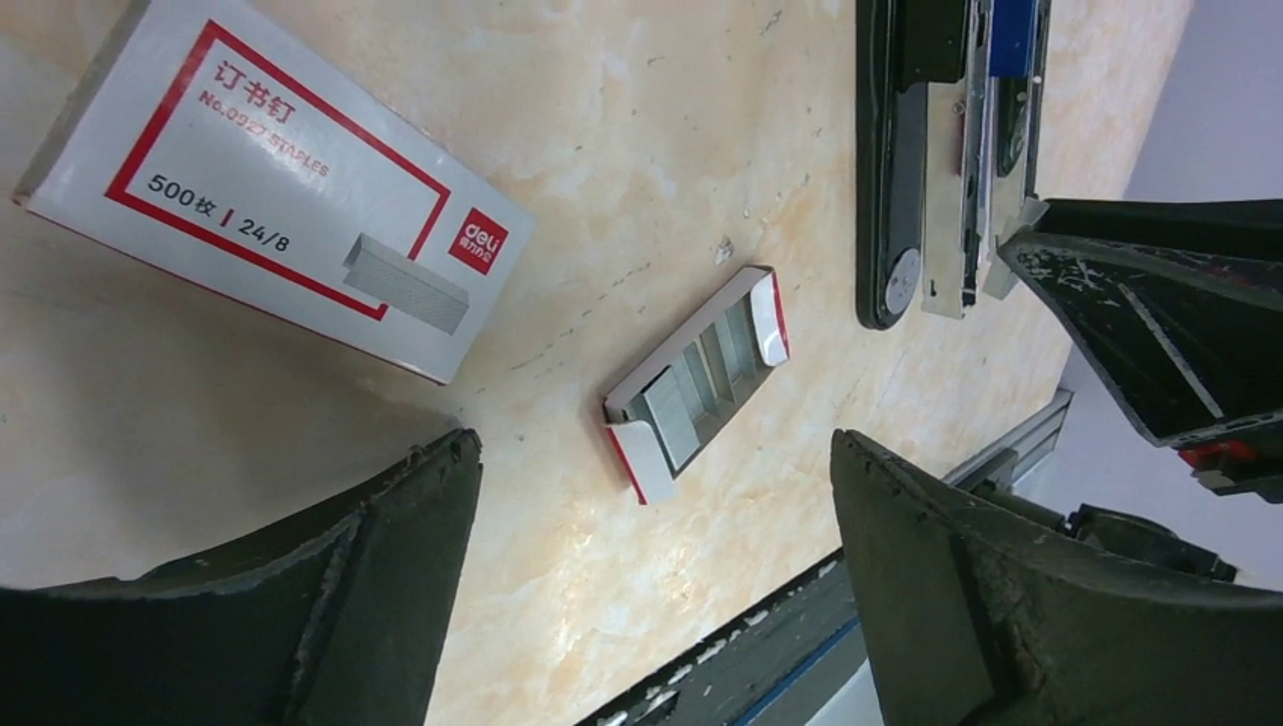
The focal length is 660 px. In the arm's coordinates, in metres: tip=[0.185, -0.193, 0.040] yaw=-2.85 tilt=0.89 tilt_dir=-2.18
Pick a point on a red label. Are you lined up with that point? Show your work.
Red label: pixel (478, 241)
Where the gripper would land if lowered vertically: (564, 404)
Gap right in the picture ≈ -0.028 m
Gap up in the picture ≈ 0.048 m
Picture right, in the arm's axes = (cos(yaw), sin(yaw)) = (cos(-2.85), sin(-2.85)) = (-0.958, -0.287)
Picture up, in the arm's axes = (-sin(yaw), cos(yaw)) = (0.287, -0.958)
Move = gap right × picture right + gap up × picture up = -0.028 × (-0.958, -0.287) + 0.048 × (0.287, -0.958) = (0.041, -0.038) m
Goal = tip + move = (0.185, -0.193) + (0.041, -0.038) = (0.226, -0.231) m
Distance to move = √(0.041² + (-0.038)²) = 0.056 m
Lined up (within 0.02 m)? 0.056 ≥ 0.02, so no
